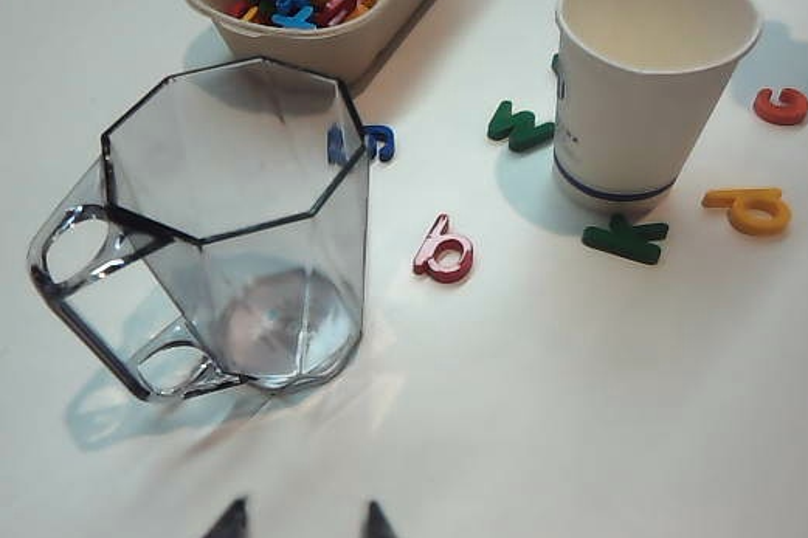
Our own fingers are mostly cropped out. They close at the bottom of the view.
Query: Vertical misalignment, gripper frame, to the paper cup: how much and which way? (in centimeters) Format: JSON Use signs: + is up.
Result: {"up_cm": 1.2}
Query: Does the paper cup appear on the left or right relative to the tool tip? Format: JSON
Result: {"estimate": "right"}
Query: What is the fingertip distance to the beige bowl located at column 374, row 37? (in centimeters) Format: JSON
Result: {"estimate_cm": 30.5}
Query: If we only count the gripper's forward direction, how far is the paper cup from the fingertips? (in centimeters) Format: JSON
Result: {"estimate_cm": 18.1}
